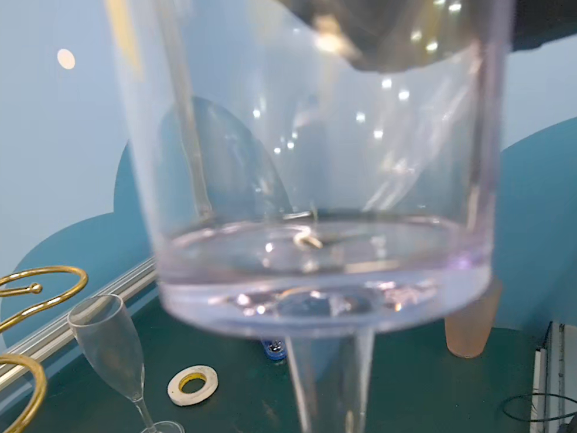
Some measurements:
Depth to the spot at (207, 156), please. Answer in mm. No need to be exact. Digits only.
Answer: 81
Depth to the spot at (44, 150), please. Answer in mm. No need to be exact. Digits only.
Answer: 660
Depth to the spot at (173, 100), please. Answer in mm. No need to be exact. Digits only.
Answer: 83
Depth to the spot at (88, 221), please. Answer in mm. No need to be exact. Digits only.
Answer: 720
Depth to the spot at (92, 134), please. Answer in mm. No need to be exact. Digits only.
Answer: 724
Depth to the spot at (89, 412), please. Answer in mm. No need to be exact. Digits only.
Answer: 565
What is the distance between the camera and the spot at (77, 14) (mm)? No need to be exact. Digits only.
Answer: 703
